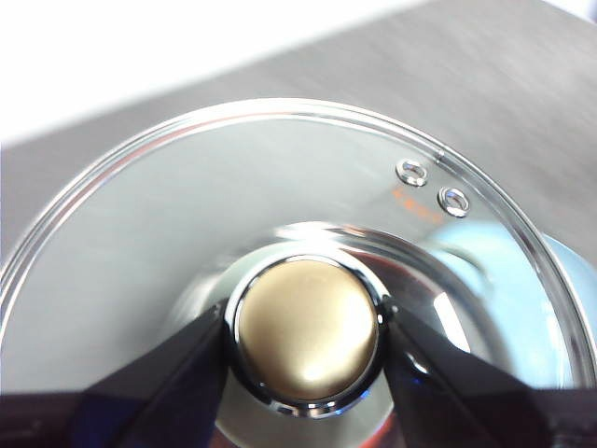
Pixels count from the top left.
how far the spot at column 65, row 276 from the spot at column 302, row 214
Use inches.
The distance is about 11.4 inches.

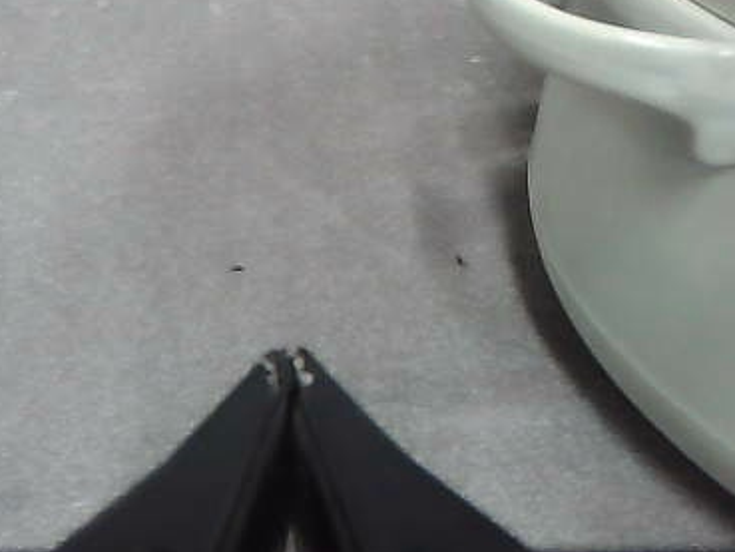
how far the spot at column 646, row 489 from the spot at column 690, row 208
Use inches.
The distance is about 3.3 inches.

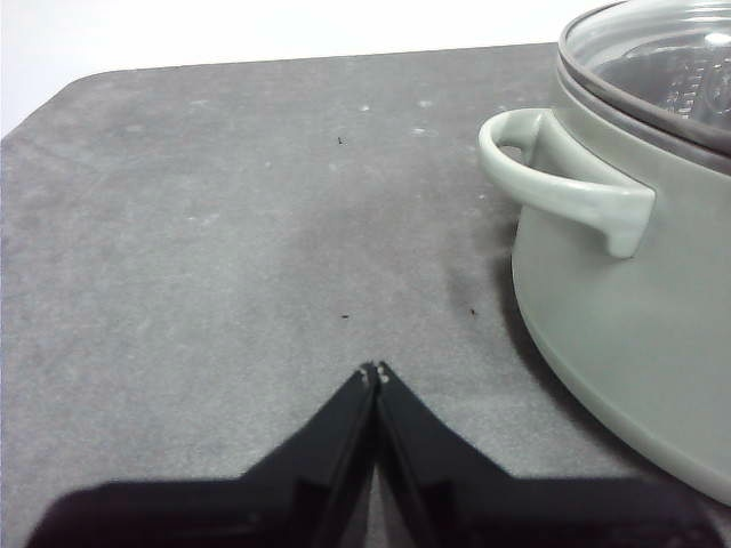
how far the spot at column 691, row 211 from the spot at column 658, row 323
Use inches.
The distance is about 1.5 inches.

